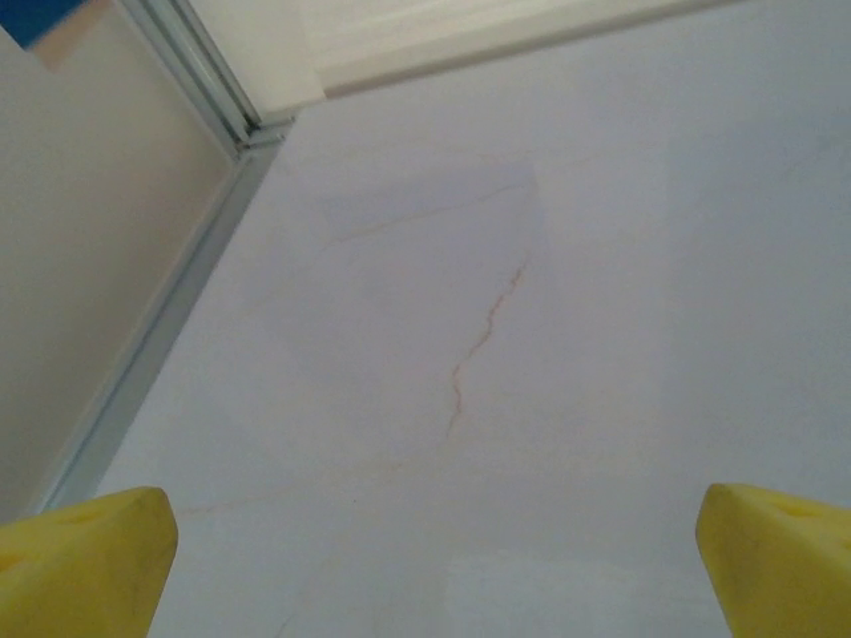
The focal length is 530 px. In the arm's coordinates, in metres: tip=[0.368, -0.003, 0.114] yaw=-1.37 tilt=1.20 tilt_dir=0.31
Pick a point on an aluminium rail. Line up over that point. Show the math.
Aluminium rail: at (173, 306)
Where the gripper would land: (524, 630)
Error right in the image: about -0.220 m
Error up in the image: about 0.215 m
Image right, in the arm's axes = (cos(yaw), sin(yaw)) = (cos(-1.37), sin(-1.37)) = (0.199, -0.980)
Image up, in the arm's axes = (-sin(yaw), cos(yaw)) = (0.980, 0.199)
Move = error right * image right + error up * image up = -0.220 * (0.199, -0.980) + 0.215 * (0.980, 0.199) = (0.167, 0.258) m
Goal = tip + move = (0.368, -0.003) + (0.167, 0.258) = (0.535, 0.255) m
Distance to move = sqrt(0.167^2 + 0.258^2) = 0.307 m
Lined up to begin with (within 0.02 m)? 0.307 >= 0.02, so no
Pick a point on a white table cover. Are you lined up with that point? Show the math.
White table cover: at (599, 266)
Where the gripper would land: (524, 630)
Error right in the image: about 0.055 m
Error up in the image: about 0.146 m
Image right, in the arm's axes = (cos(yaw), sin(yaw)) = (cos(-1.37), sin(-1.37)) = (0.199, -0.980)
Image up, in the arm's axes = (-sin(yaw), cos(yaw)) = (0.980, 0.199)
Move = error right * image right + error up * image up = 0.055 * (0.199, -0.980) + 0.146 * (0.980, 0.199) = (0.154, -0.025) m
Goal = tip + move = (0.368, -0.003) + (0.154, -0.025) = (0.522, -0.028) m
Distance to move = sqrt(0.154^2 + (-0.025)^2) = 0.156 m
Lined up (within 0.02 m)? 0.156 >= 0.02, so no
